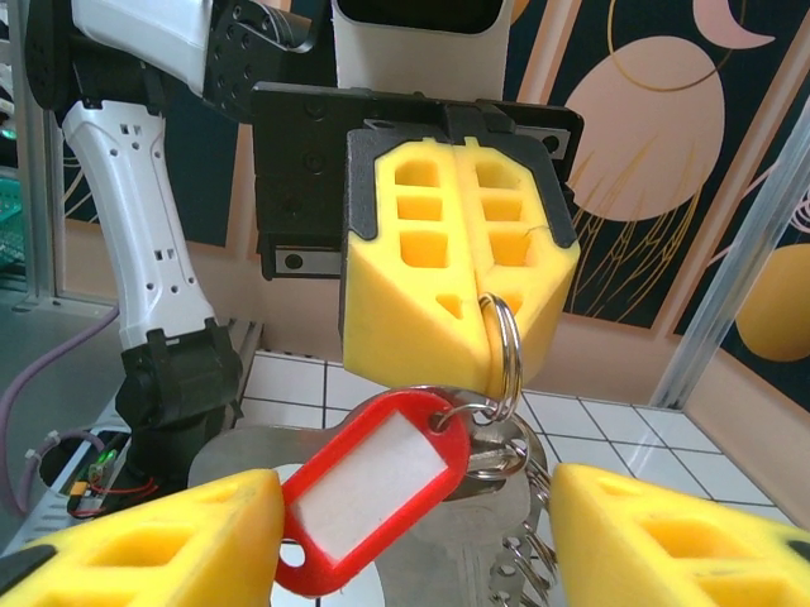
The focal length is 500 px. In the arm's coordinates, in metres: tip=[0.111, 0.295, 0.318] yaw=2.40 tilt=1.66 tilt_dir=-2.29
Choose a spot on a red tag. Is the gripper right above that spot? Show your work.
Red tag: pixel (380, 491)
Going straight down, the gripper lands at: (415, 493)
Error right in the picture ≈ -0.008 m
Error up in the picture ≈ -0.003 m
Picture right, in the arm's axes = (cos(yaw), sin(yaw)) = (cos(2.40), sin(2.40)) = (-0.737, 0.675)
Picture up, in the arm's axes = (-sin(yaw), cos(yaw)) = (-0.675, -0.737)
Move = error right * picture right + error up * picture up = -0.008 * (-0.737, 0.675) + (-0.003) * (-0.675, -0.737) = (0.008, -0.003) m
New position = tip + move = (0.111, 0.295) + (0.008, -0.003) = (0.119, 0.292) m
Distance to move = sqrt(0.008^2 + (-0.003)^2) = 0.009 m
Lined up (within 0.02 m)? 0.009 < 0.02, so yes
